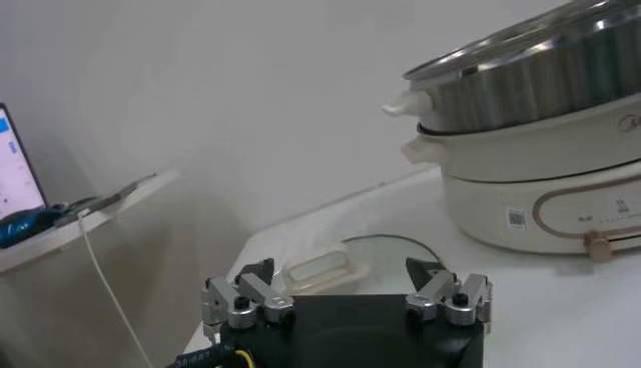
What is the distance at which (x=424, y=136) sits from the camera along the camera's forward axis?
0.389 metres

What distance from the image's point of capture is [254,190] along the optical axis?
77.6cm

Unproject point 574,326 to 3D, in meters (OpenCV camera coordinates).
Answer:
(0.200, 0.108, 0.258)

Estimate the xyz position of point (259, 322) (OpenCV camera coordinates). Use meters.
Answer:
(-0.029, 0.064, 0.159)

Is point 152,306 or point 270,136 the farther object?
point 152,306

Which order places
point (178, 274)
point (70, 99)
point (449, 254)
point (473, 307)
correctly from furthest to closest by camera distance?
point (178, 274), point (70, 99), point (449, 254), point (473, 307)

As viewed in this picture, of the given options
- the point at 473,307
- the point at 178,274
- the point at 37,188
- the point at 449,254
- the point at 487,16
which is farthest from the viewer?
the point at 178,274

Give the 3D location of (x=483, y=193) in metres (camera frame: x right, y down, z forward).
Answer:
(0.170, 0.004, 0.345)

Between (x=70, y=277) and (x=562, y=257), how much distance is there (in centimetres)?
108.6

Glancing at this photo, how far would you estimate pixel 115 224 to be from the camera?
0.824 metres

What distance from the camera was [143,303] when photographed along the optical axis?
88.8 cm

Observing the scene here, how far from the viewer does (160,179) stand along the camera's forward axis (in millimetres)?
610

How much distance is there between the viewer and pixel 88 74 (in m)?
0.723

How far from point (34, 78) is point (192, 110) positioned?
0.364 metres

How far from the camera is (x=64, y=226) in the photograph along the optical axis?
1.274 feet

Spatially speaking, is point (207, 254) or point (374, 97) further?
point (207, 254)

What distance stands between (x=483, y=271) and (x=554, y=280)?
0.065 m

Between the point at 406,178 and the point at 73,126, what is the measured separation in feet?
2.530

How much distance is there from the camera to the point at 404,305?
164mm

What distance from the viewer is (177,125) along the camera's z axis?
0.743 m

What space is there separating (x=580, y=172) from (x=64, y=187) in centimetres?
100.3

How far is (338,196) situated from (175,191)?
0.388 meters

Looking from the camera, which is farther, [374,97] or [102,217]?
[374,97]
